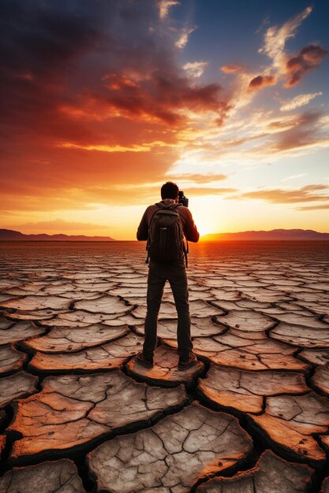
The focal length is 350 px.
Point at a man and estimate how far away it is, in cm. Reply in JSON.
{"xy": [170, 275], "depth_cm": 331.3}
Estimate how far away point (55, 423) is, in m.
2.589
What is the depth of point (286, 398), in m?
2.937
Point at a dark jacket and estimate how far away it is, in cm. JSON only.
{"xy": [184, 218], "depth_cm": 332.3}
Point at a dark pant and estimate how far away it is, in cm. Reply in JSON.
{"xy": [155, 302], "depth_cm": 341.1}
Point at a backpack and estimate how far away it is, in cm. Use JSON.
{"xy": [166, 235], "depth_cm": 309.8}
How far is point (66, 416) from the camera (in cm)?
266.2
